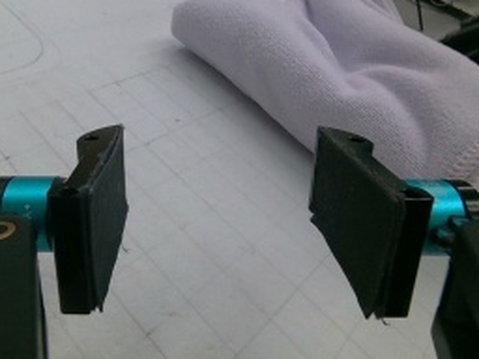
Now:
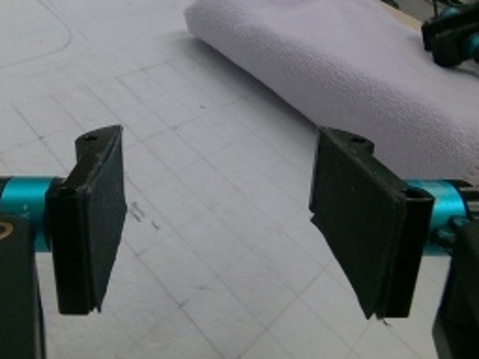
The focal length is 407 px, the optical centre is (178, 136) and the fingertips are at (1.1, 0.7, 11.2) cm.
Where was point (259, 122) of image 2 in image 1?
[235, 135]
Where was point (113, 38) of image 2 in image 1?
[86, 50]
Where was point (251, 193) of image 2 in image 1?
[225, 211]
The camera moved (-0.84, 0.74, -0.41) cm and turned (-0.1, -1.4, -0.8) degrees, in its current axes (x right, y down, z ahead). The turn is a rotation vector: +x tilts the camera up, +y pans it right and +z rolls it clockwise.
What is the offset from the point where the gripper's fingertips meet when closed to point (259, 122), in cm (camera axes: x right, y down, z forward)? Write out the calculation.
In image 1: (235, 135)
Lens distortion: small
Corrected for the turn = (235, 135) rotated by (0.1, 1.4, 0.8) degrees = (245, 135)
Disparity in x = 245 - 259 = -14 px
Pixels from centre = 245 - 178 = 67 px
Depth = (focal length × move right - pixels from centre × move ahead) / disparity = (407 × (-0.84) - 67 × (-0.41)) / (-14) = (-341.88 - (-27.47)) / (-14) = -314.41 / (-14) = 22.5 cm
Right of the camera = (x - centre x) × depth / focal length = (259 - 178) × 22.5 / 407 = 4.5 cm
Down from the camera = (y - centre y) × depth / focal length = (122 - 136) × 22.5 / 407 = -0.8 cm
Offset = (right, down, depth) - fingertips = (4.5, -0.8, 22.5) - (1.1, 0.7, 11.2) = (3.4, -1.5, 11.3) cm
If I closed now, would that point be between the fingertips? no
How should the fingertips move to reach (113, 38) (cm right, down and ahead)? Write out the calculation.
In image 1: (86, 50)
Lens distortion: small
Corrected for the turn = (86, 50) rotated by (0.1, 1.4, 0.8) degrees = (98, 49)
Disparity in x = 98 - 113 = -15 px
Pixels from centre = 98 - 178 = -80 px
Depth = (focal length × move right - pixels from centre × move ahead) / disparity = (407 × (-0.84) - (-80) × (-0.41)) / (-15) = (-341.88 - 32.8) / (-15) = -374.68 / (-15) = 25.0 cm
Right of the camera = (x - centre x) × depth / focal length = (113 - 178) × 25.0 / 407 = -4.0 cm
Down from the camera = (y - centre y) × depth / focal length = (38 - 136) × 25.0 / 407 = -6.0 cm
Offset = (right, down, depth) - fingertips = (-4.0, -6.0, 25.0) - (1.1, 0.7, 11.2) = (-5.1, -6.7, 13.8) cm
If I closed now, would that point be between the fingertips? no
